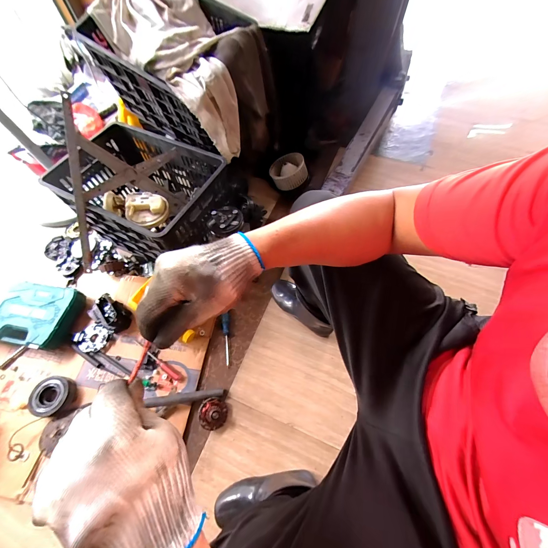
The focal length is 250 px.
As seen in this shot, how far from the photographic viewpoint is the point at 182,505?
0.618 ft

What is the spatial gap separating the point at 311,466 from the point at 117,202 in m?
1.102

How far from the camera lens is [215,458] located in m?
0.668

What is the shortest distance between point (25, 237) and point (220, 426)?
1.082 metres

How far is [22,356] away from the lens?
0.800 meters

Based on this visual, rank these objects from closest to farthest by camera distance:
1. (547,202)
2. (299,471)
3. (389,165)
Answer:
(547,202) < (299,471) < (389,165)

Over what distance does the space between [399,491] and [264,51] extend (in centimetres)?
108.7

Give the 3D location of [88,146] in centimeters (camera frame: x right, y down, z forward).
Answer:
(-50.7, -34.7, 68.8)

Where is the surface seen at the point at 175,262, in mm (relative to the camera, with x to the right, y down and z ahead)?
(-90, -10, 230)

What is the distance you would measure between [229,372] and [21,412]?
0.602 m

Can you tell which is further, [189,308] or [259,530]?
[259,530]

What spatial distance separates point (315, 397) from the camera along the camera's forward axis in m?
0.735

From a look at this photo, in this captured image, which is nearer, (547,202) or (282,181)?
(547,202)

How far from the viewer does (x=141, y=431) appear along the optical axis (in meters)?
0.195

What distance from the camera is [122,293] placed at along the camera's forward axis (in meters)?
0.886

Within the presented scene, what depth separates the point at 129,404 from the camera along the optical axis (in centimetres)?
20.8

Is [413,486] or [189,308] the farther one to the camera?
[413,486]

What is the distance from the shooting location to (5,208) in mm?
1083

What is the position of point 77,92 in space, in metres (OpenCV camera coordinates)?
(-0.937, -0.865, 1.204)

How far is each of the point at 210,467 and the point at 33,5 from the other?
2.129m

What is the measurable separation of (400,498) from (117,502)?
0.341 m

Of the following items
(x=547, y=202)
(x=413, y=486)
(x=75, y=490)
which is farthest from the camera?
(x=413, y=486)

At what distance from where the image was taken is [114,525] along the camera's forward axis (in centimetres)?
17.0
